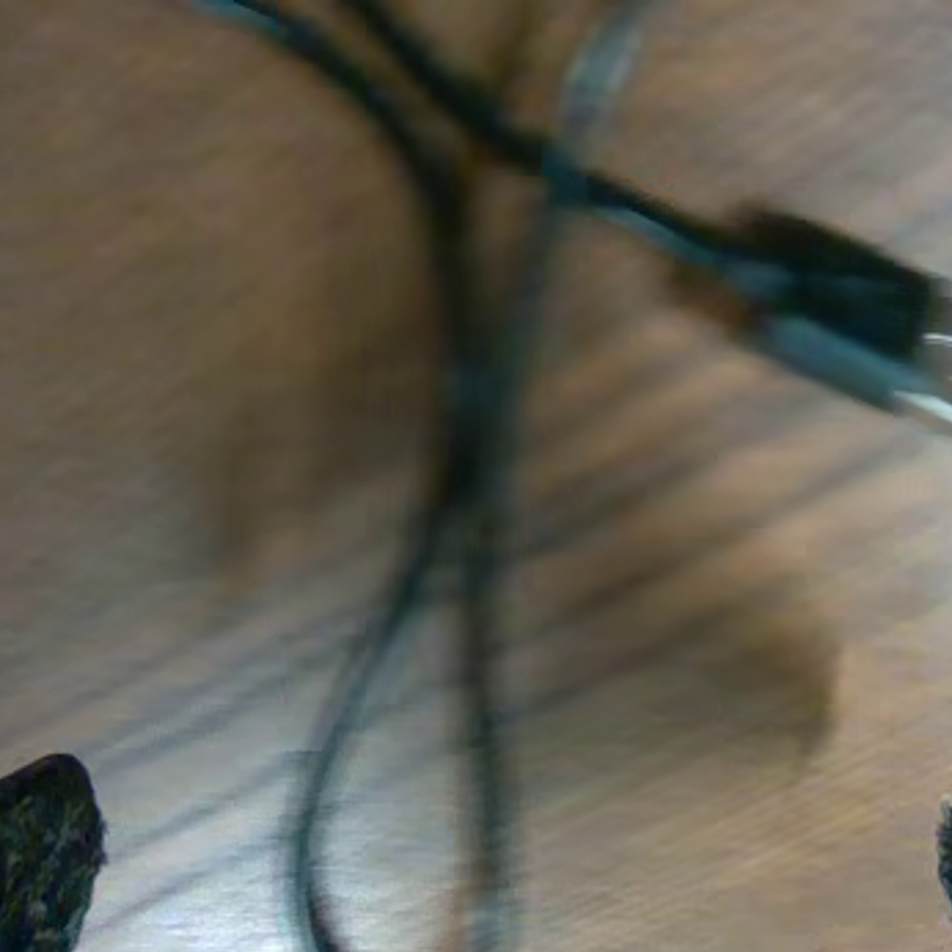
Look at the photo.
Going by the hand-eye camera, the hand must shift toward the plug up.
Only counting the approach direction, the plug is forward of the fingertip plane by 23 mm.
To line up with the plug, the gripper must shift right.
